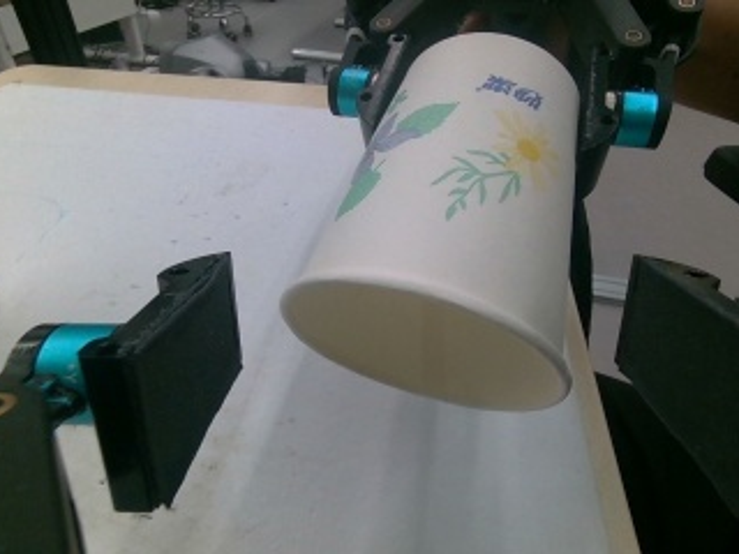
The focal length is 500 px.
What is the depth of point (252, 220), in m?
0.32
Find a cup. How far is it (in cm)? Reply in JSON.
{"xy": [449, 218], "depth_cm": 9.7}
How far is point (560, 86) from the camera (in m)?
0.13
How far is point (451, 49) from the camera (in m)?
0.13
